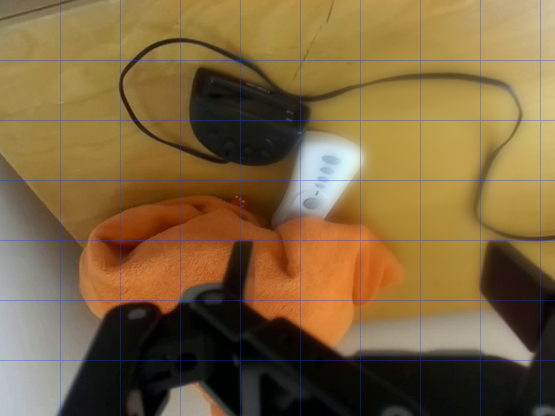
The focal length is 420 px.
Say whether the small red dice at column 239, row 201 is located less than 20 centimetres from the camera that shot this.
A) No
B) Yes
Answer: A) No
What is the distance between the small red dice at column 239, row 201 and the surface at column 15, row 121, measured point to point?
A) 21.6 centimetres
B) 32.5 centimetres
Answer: A) 21.6 centimetres
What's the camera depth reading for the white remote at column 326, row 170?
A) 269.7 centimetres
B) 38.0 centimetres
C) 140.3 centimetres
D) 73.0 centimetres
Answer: B) 38.0 centimetres
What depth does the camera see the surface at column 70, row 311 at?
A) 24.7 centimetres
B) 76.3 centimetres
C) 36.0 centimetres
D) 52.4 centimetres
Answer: D) 52.4 centimetres
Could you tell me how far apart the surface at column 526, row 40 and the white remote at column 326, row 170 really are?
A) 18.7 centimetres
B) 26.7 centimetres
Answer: A) 18.7 centimetres
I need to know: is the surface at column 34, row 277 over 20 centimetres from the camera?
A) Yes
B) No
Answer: A) Yes
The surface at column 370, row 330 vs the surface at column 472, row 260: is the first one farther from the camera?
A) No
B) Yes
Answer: B) Yes
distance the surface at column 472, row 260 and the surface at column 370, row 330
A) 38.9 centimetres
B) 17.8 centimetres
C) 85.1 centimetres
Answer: B) 17.8 centimetres
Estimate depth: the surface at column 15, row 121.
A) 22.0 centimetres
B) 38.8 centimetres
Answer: B) 38.8 centimetres
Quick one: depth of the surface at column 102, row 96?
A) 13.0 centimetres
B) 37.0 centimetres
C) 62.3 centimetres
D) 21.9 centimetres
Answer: B) 37.0 centimetres
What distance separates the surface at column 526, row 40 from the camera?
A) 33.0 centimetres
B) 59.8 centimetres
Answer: A) 33.0 centimetres
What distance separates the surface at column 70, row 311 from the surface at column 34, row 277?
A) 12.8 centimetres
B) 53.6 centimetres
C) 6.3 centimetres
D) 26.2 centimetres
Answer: C) 6.3 centimetres
